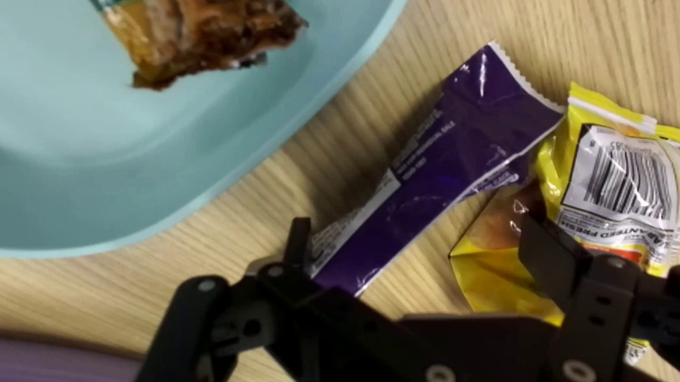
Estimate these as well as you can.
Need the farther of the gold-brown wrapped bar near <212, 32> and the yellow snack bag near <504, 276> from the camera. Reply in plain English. Depth comparison of the gold-brown wrapped bar near <212, 32> and the yellow snack bag near <504, 276>: the farther is the yellow snack bag.
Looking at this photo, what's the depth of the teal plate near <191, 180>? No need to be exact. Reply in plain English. The scene depth at the teal plate near <191, 180> is 5 in.
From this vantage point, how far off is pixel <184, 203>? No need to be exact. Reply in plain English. The camera is separated from pixel <184, 203> by 5 in.
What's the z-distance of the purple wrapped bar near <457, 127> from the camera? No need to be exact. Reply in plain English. Relative to the camera, the purple wrapped bar near <457, 127> sits at a depth of 5 in.
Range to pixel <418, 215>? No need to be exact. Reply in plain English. Relative to the camera, pixel <418, 215> sits at a depth of 5 in.
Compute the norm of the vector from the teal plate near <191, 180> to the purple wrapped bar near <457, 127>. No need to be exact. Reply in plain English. In the real scene, the teal plate near <191, 180> and the purple wrapped bar near <457, 127> are separated by 4 in, point to point.
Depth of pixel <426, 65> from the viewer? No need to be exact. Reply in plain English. Pixel <426, 65> appears at a camera distance of 6 in.
